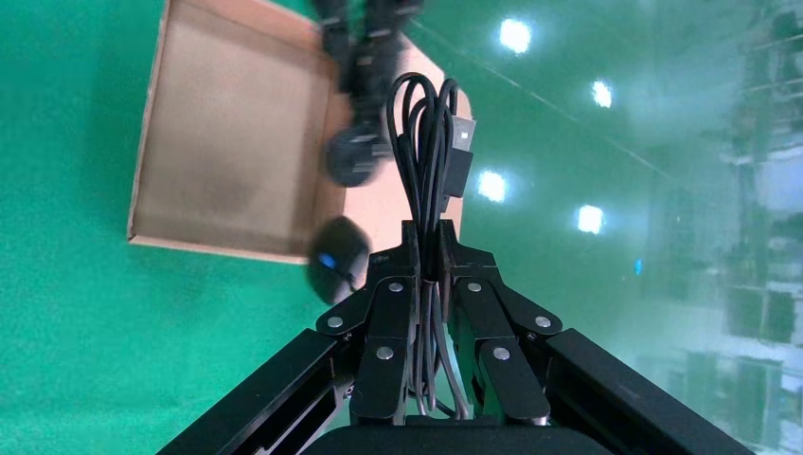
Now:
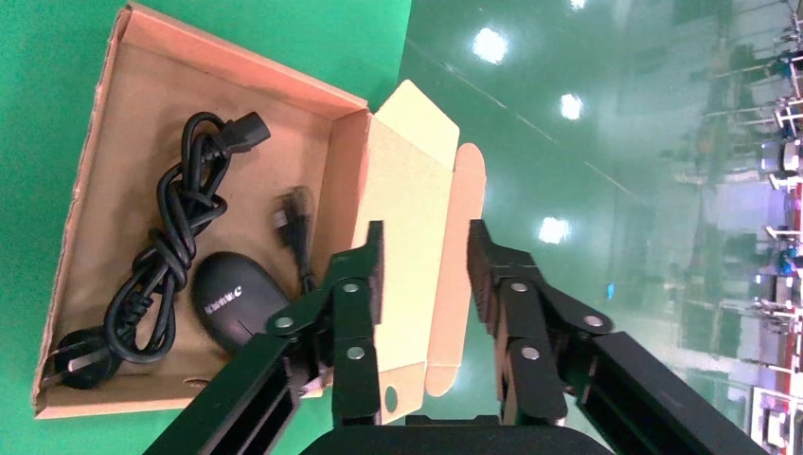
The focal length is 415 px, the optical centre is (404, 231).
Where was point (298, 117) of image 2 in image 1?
[305, 60]
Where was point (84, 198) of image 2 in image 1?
[151, 112]
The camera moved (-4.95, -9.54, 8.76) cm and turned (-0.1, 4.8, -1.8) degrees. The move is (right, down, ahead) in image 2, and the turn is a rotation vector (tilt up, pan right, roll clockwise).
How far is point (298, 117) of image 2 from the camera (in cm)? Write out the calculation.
In image 1: (305, 60)
Lens distortion: small
Corrected for the turn = (305, 60) rotated by (0.1, -4.8, 1.8) degrees = (273, 51)
Shift in y = 51 - 117 = -66 px
Pixels from centre = 51 - 231 = -180 px
Depth = (focal length × move down - pixels from centre × move ahead) / shift = (415 × (-9.54) - (-180) × 8.76) / (-66) = (-3959.1 - (-1576.8)) / (-66) = -2382.3 / (-66) = 36.1 cm
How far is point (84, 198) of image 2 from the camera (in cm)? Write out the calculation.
In image 1: (151, 112)
Lens distortion: small
Corrected for the turn = (151, 112) rotated by (0.1, -4.8, 1.8) degrees = (105, 95)
Shift in y = 95 - 198 = -103 px
Pixels from centre = 95 - 231 = -136 px
Depth = (focal length × move down - pixels from centre × move ahead) / shift = (415 × (-9.54) - (-136) × 8.76) / (-103) = (-3959.1 - (-1191.36)) / (-103) = -2767.74 / (-103) = 26.9 cm
